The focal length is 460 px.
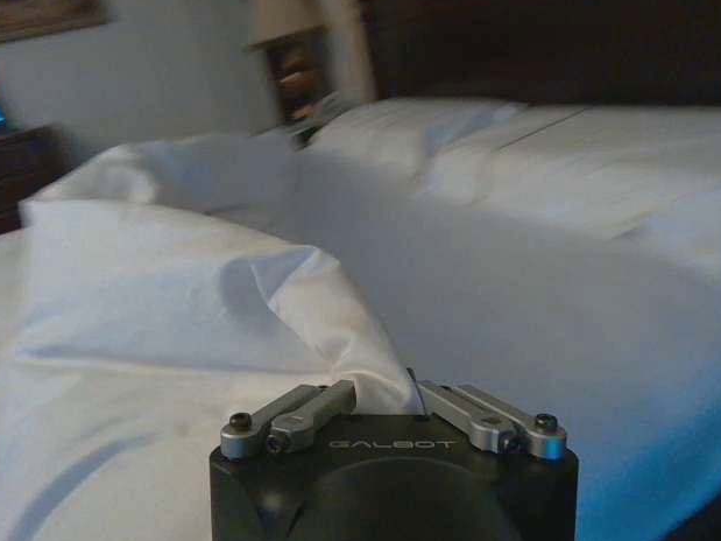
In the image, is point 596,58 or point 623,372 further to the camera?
point 596,58

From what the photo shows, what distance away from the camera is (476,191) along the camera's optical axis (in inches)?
41.04

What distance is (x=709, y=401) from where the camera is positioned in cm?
45.3

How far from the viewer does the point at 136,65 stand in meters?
3.01

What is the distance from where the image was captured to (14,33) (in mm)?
2656

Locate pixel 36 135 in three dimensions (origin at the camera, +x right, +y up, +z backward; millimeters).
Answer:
(-1850, 770, -2560)

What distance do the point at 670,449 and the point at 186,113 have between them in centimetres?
346.1

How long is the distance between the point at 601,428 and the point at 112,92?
3.44 metres

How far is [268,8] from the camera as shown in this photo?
2218 mm

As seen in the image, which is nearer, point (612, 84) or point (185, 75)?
point (612, 84)

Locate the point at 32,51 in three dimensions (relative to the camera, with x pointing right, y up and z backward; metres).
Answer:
(-1.996, 1.329, -2.723)

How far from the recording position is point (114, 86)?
298.7 cm

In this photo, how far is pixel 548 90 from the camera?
130.7 cm

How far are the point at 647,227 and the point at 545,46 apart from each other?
2.532 feet

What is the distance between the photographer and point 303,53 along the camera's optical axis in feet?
8.00

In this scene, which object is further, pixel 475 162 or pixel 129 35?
pixel 129 35

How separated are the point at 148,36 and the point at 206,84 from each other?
17.94 inches

